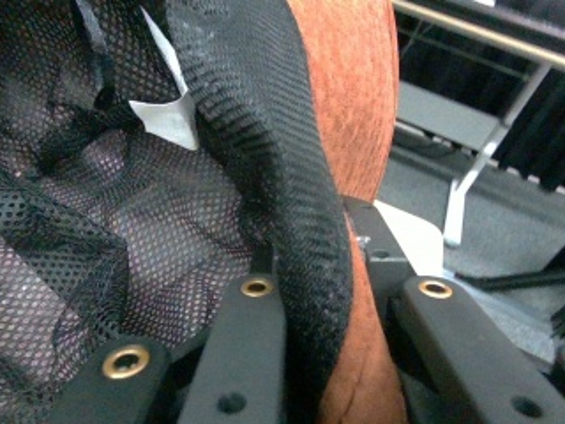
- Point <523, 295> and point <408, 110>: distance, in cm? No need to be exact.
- roughly 87 centimetres
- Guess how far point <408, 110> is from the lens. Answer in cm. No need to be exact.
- The depth is 168 centimetres.
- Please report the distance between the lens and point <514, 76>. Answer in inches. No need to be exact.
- Estimated at 68 inches.
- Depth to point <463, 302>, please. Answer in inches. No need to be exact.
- Somewhere near 3 inches.
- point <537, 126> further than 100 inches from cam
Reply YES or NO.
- NO.
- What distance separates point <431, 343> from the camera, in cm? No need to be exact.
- I'd estimate 6 centimetres.
